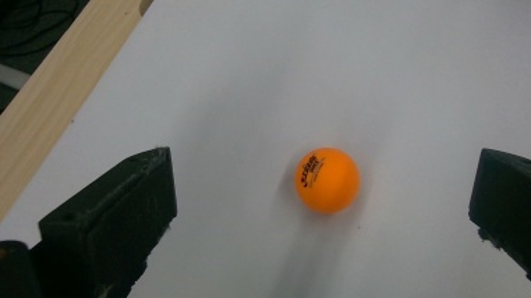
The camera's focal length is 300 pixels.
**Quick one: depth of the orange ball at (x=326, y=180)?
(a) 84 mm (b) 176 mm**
b

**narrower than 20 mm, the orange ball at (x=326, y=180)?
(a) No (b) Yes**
a

